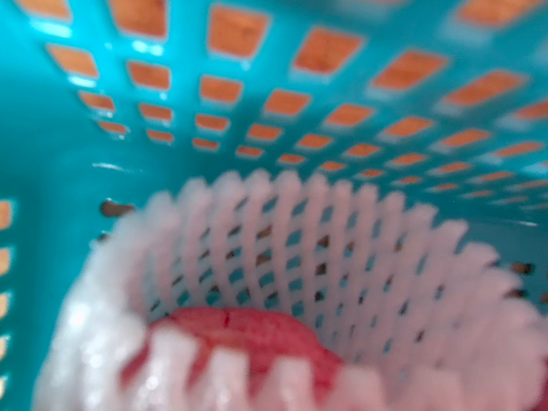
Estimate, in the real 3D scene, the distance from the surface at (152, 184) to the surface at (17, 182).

It's about 0.032m.

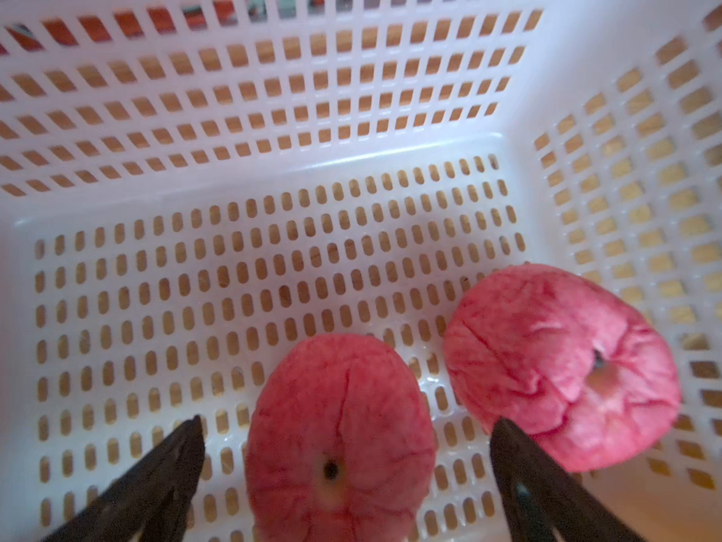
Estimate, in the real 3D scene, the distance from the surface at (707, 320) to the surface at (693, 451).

It's about 0.055m.

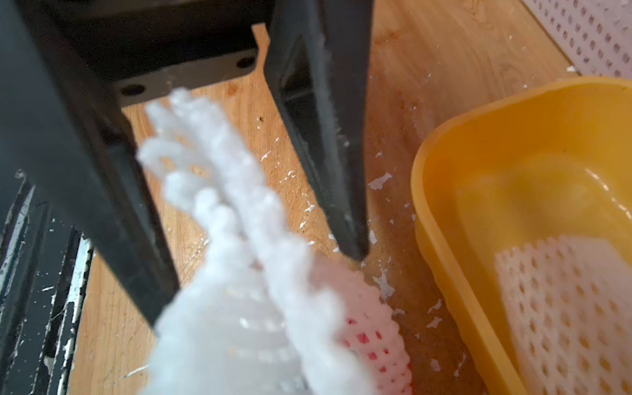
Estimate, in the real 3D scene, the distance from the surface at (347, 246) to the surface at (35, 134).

It's about 0.079m.

